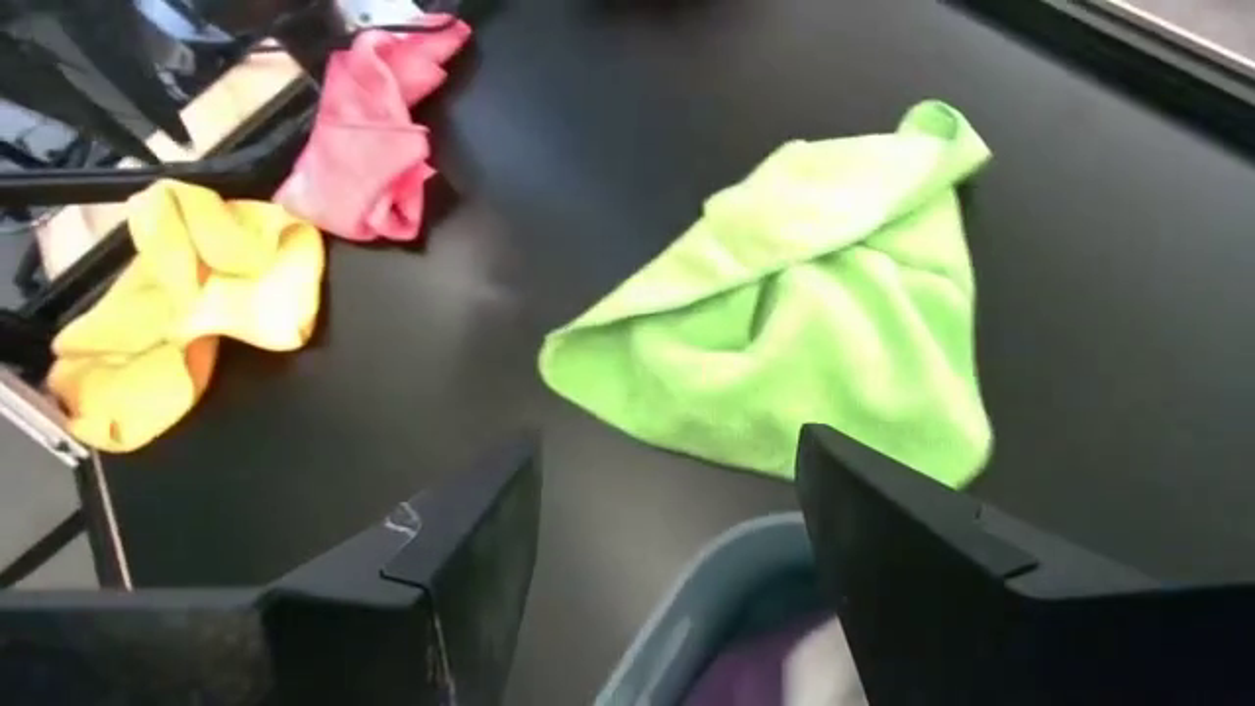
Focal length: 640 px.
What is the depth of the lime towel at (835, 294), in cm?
36.4
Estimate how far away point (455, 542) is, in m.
0.065
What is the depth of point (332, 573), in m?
0.059
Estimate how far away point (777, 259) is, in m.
0.353
